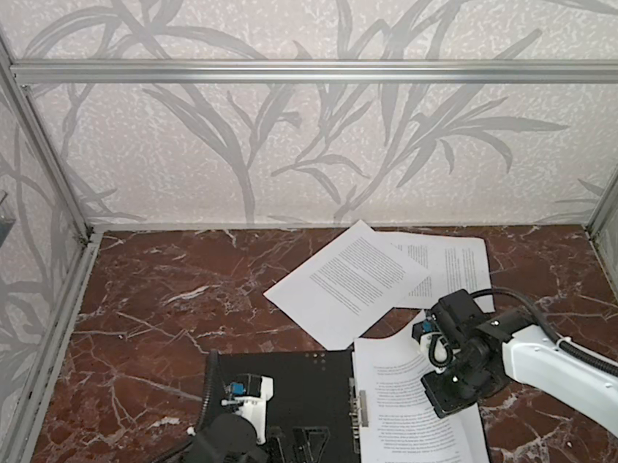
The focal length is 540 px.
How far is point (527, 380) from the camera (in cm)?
62.9
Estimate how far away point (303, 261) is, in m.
1.17
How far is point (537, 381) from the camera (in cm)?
61.4
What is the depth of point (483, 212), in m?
1.27
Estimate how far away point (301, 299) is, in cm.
110.9
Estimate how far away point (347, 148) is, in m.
1.12
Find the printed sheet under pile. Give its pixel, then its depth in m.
(346, 290), 1.124 m
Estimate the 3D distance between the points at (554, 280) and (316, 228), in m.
0.54
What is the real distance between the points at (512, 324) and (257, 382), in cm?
34.5
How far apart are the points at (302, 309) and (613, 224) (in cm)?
74.5
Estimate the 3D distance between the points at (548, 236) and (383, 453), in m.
0.66
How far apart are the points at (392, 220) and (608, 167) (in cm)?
47.6
